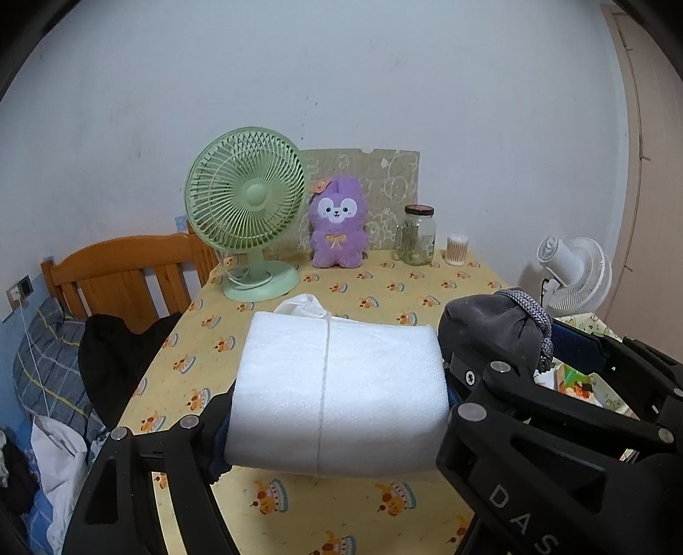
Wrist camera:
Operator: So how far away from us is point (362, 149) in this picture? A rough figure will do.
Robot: 62 cm.
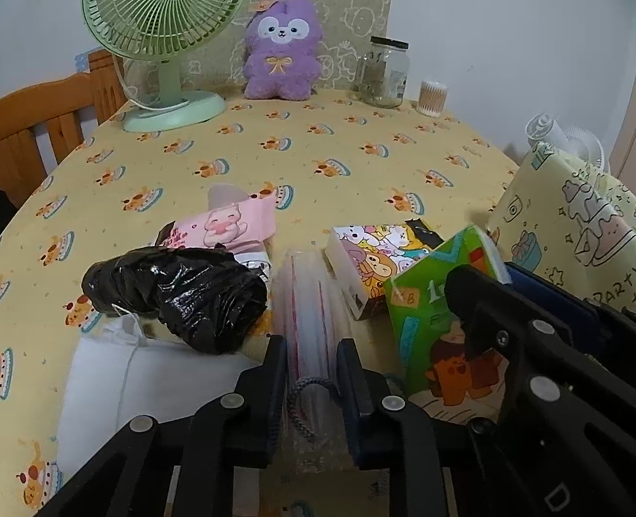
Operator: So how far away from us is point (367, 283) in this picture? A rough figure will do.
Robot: 15 cm.
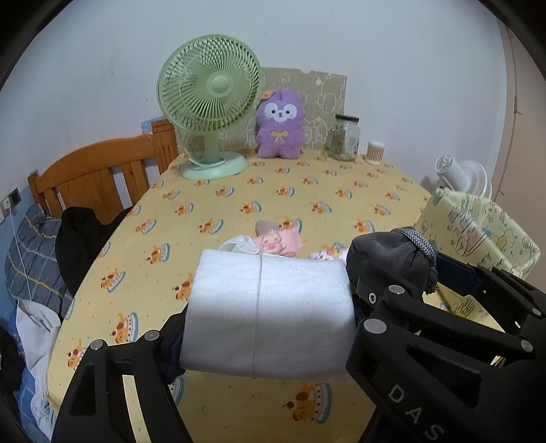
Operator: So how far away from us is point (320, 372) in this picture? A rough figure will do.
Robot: 8 cm.
